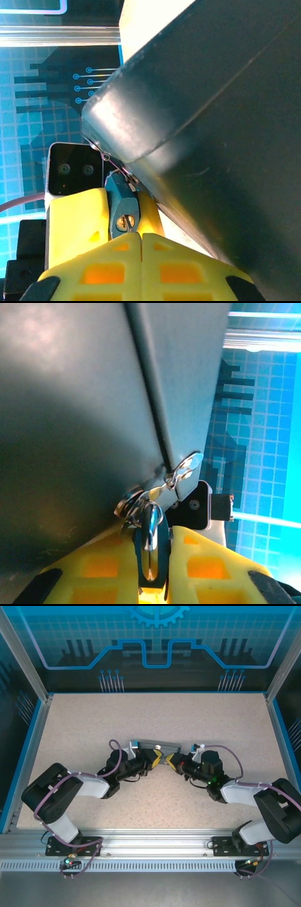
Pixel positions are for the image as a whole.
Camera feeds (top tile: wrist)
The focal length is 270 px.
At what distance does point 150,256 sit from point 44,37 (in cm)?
80.4

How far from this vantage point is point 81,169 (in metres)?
0.203

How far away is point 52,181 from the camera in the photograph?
19.2cm

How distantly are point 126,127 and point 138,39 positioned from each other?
54.6 cm

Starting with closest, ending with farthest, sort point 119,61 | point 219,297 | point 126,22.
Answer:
1. point 219,297
2. point 126,22
3. point 119,61

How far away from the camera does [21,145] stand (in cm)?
70.0

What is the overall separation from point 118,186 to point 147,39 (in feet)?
1.445

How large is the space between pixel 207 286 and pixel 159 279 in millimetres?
11

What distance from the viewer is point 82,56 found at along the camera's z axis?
0.775 m

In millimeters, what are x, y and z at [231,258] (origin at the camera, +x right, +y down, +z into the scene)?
(22, 30, 75)

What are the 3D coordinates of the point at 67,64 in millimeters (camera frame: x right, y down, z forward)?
(-242, -250, 761)

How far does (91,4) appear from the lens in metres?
0.680

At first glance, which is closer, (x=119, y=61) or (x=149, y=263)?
(x=149, y=263)

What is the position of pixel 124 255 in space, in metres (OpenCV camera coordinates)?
(-0.007, 0.029, 0.074)

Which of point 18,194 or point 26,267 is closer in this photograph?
point 26,267

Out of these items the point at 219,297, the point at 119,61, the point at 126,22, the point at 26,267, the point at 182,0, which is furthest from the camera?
the point at 119,61

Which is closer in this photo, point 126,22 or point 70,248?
point 70,248

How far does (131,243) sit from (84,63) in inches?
30.41

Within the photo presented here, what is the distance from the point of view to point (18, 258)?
0.161 meters

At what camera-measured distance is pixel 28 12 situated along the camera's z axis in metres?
0.667

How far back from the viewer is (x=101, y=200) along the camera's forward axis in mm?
115

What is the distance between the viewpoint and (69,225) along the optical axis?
116mm

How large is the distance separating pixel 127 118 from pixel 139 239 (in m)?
0.043
